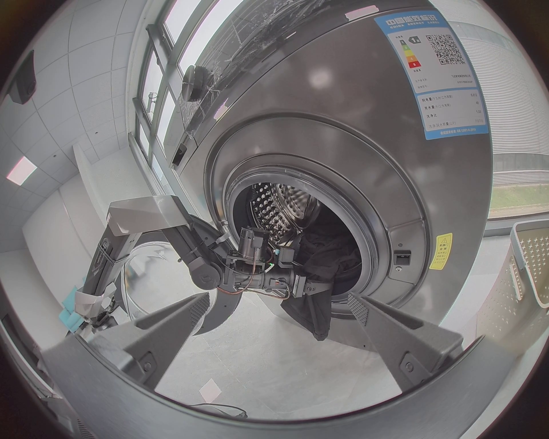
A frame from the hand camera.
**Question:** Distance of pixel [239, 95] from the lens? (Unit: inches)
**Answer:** The depth is 5.6 in.

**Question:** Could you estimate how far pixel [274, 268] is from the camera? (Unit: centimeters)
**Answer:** About 28.1 cm.

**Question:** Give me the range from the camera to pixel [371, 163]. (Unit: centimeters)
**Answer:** Roughly 11.8 cm from the viewpoint.

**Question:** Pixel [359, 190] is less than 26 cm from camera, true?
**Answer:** yes

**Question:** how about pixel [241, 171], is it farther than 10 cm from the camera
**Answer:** yes

